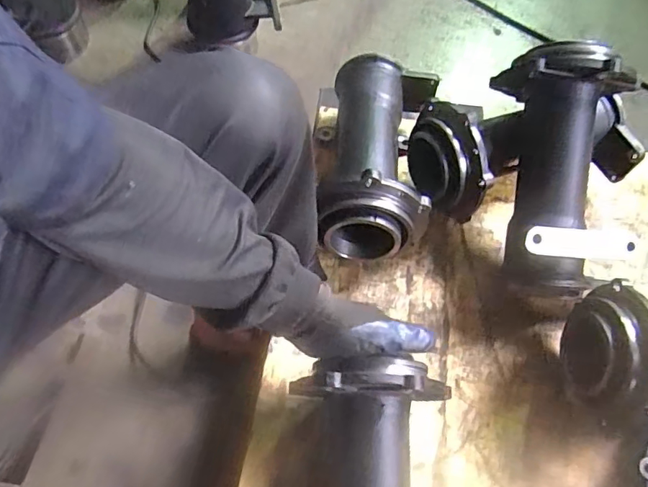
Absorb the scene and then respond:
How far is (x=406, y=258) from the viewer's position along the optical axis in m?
0.72

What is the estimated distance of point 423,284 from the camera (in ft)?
2.28

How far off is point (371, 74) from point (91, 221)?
1.552 ft

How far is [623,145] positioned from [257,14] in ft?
2.25

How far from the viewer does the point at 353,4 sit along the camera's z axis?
1157 mm

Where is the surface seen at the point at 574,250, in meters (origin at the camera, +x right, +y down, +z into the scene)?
(0.284, 0.008, 0.574)

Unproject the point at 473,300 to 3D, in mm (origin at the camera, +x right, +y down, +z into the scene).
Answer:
(201, 76, 680)

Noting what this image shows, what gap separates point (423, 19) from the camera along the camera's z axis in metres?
1.13

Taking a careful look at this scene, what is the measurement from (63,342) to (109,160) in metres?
0.54

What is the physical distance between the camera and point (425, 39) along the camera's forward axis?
111.3 cm

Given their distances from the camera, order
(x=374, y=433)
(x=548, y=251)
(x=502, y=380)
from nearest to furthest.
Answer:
(x=374, y=433)
(x=548, y=251)
(x=502, y=380)

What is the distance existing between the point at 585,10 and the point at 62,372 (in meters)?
1.31

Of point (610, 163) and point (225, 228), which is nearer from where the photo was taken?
point (225, 228)

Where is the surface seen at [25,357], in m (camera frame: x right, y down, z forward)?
(-0.447, 0.171, 0.756)

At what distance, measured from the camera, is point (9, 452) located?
0.69 metres

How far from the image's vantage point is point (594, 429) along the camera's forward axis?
61.5cm

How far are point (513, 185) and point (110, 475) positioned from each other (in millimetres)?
709

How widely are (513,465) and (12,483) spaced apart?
2.096 feet

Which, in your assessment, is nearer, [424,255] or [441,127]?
[441,127]

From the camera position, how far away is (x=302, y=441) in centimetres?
58.4

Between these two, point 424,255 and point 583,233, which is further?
point 424,255

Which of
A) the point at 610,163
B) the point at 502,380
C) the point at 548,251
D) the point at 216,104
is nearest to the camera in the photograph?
the point at 216,104

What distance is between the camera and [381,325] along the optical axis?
1.564 ft
